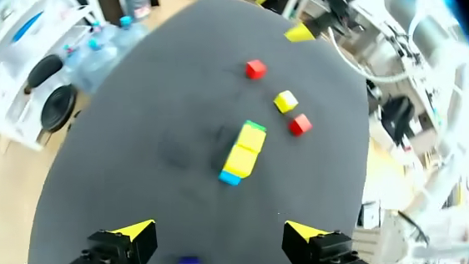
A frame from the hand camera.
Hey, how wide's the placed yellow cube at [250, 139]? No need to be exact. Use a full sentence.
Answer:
From the image, the width of the placed yellow cube at [250, 139] is estimated at 3 centimeters.
